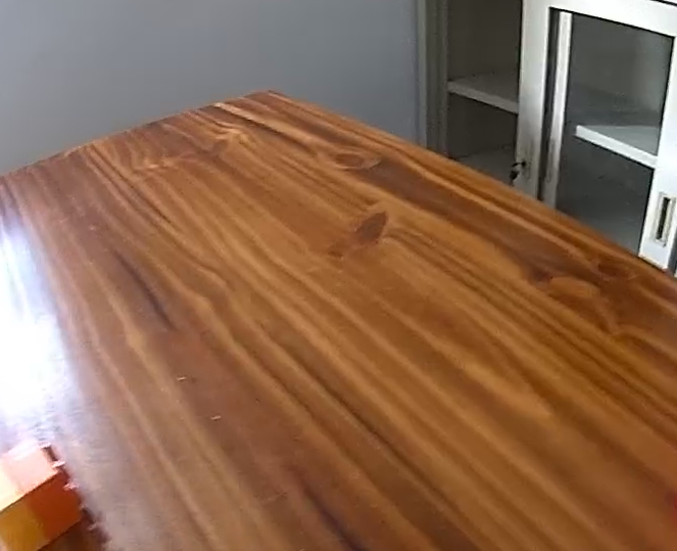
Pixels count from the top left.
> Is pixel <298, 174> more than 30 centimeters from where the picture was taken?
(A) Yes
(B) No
(A)
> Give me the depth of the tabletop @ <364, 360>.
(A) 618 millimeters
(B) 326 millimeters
(B)
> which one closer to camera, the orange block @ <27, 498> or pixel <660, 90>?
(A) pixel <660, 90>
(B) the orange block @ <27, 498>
(B)
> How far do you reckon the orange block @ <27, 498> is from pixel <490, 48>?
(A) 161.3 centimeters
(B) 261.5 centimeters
(A)
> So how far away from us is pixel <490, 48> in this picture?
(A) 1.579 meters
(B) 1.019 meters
(A)
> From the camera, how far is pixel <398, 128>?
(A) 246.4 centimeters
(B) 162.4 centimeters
(B)
